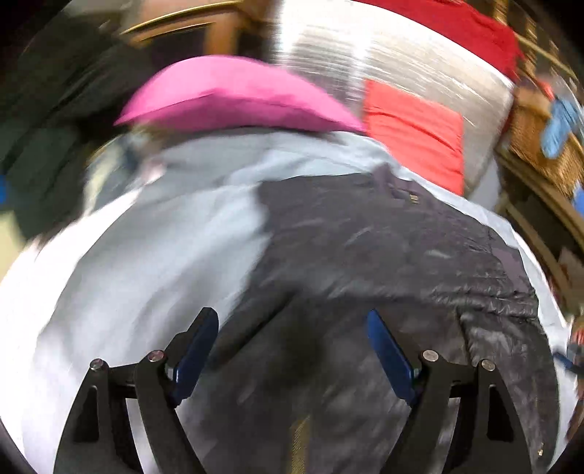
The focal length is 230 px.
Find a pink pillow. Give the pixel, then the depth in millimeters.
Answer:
(234, 98), 292 millimeters

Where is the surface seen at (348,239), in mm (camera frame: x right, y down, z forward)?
(56, -11, 215)

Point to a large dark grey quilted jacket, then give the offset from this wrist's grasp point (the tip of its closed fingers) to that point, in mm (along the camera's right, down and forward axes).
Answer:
[383,263], offset (88, -23, 71)

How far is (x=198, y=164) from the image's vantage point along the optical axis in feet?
1.277

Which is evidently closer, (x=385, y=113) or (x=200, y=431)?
(x=200, y=431)

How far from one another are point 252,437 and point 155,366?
0.304 ft

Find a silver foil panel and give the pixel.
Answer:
(402,55)

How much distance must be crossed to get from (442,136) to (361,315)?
778mm

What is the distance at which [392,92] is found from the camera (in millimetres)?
605

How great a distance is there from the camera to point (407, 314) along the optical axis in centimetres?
19.3

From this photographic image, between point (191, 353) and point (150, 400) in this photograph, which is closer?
point (150, 400)

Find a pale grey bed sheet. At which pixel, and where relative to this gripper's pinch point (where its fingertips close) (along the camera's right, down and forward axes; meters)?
(153, 255), offset (-0.163, -0.029, 0.099)

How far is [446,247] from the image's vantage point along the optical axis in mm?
236

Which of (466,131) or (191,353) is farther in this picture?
(466,131)

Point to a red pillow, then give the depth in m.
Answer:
[416, 135], 0.596 m

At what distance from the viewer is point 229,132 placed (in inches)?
15.05

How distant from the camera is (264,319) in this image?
0.170 metres

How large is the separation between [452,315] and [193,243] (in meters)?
0.312

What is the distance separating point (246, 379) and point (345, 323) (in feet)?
0.307

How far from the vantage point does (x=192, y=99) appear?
0.874 ft

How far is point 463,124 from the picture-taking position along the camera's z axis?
1.960ft

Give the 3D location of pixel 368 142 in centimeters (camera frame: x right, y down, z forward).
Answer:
(18.4, -26.0, 47.2)
